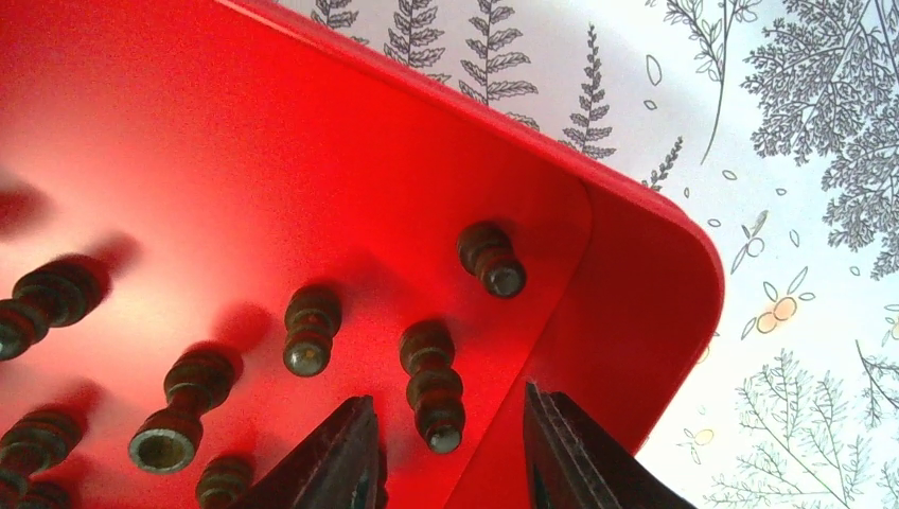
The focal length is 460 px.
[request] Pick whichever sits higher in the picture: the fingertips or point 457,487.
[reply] The fingertips
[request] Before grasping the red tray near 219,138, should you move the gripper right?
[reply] No
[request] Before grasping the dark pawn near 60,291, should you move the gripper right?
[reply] No
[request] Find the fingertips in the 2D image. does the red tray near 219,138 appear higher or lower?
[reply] Higher
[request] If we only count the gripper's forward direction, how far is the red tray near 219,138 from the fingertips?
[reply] 3.8 cm
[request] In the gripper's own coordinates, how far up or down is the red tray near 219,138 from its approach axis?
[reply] 5.1 cm up
